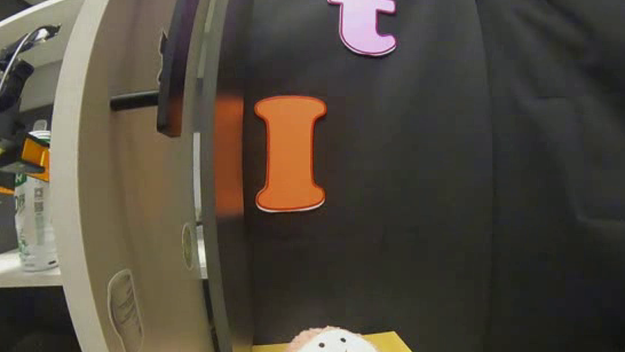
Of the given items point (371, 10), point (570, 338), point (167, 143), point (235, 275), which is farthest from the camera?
point (371, 10)

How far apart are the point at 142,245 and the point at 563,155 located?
3.004 feet

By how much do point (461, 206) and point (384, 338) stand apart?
44.5 centimetres

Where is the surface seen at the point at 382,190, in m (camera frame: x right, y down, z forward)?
(0.170, 0.039, 0.873)

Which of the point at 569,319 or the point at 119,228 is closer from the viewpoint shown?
the point at 119,228

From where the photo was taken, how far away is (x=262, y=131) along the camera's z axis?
816mm

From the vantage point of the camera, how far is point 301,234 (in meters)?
0.834

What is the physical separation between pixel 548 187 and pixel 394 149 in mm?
411

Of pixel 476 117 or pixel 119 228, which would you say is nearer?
pixel 119 228

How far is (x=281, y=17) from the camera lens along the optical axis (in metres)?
0.872

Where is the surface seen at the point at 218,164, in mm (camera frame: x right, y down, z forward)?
(-106, -18, 405)

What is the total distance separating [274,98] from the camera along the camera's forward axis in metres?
0.829

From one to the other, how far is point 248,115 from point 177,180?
520 mm

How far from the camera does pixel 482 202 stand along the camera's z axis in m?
0.906

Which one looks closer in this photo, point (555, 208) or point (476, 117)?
point (555, 208)

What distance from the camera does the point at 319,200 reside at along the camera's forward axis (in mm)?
836

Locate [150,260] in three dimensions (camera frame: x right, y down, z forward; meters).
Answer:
(-0.110, 0.057, 0.222)

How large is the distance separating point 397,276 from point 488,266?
0.276 metres

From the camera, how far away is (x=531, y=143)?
0.835 meters

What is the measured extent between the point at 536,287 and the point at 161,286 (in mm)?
900

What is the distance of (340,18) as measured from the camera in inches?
35.26

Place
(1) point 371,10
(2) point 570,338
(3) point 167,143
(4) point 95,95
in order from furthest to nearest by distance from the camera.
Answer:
(1) point 371,10 > (2) point 570,338 > (3) point 167,143 > (4) point 95,95

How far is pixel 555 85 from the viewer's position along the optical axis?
783 mm
